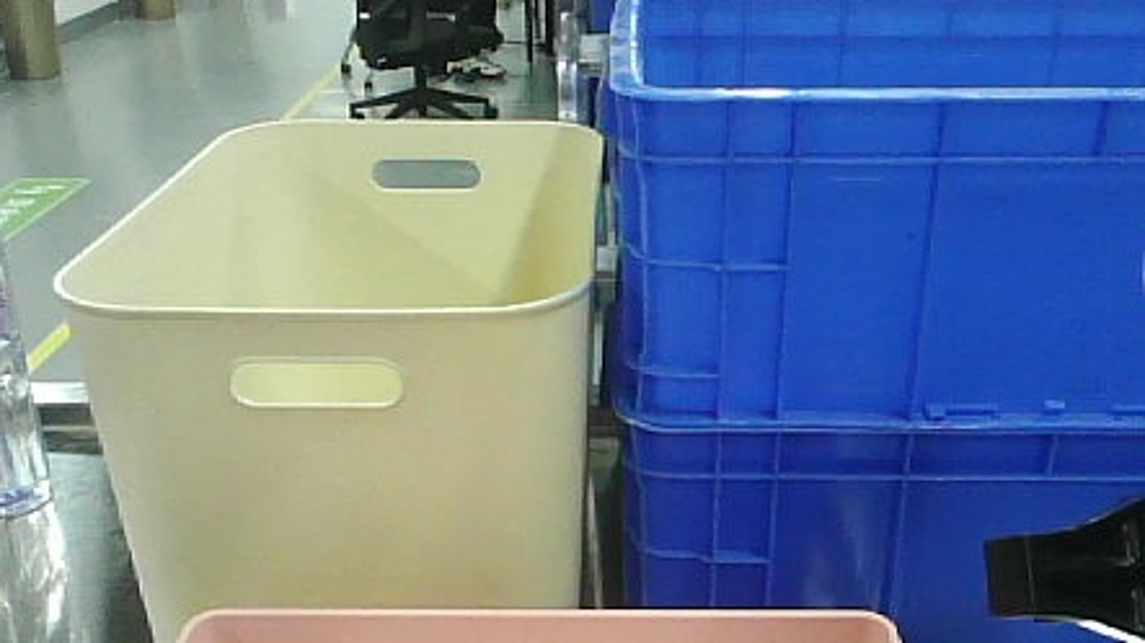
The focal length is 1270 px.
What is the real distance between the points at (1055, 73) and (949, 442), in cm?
35.3
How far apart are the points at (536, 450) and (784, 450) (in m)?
0.122
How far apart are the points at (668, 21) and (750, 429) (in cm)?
34.2
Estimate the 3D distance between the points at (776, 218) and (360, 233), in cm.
42.7
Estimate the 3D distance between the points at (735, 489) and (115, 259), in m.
0.342
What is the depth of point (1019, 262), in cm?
58.6
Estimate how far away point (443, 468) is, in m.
0.604
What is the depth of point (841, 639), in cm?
58.4
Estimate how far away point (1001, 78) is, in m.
0.839
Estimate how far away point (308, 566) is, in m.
0.628
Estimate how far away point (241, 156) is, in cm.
86.1
